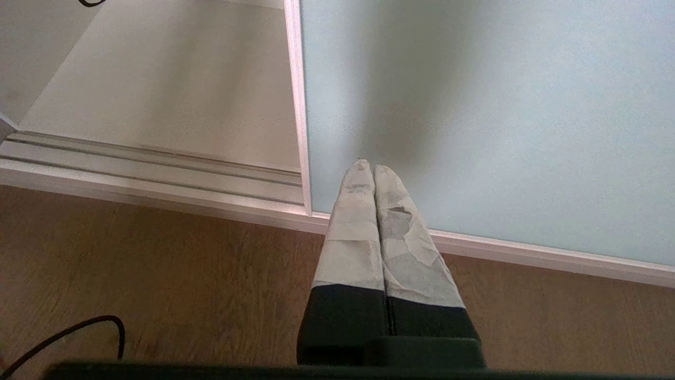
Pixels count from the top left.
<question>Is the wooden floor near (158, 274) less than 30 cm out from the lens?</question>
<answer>no</answer>
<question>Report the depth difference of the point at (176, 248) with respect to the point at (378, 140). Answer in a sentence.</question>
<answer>My estimate is 29.0 cm.</answer>
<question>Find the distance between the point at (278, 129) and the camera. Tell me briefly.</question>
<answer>Around 76.2 cm.</answer>
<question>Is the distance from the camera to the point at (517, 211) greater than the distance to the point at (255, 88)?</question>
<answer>no</answer>
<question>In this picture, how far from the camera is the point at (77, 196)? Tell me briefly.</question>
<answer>Around 74.2 cm.</answer>
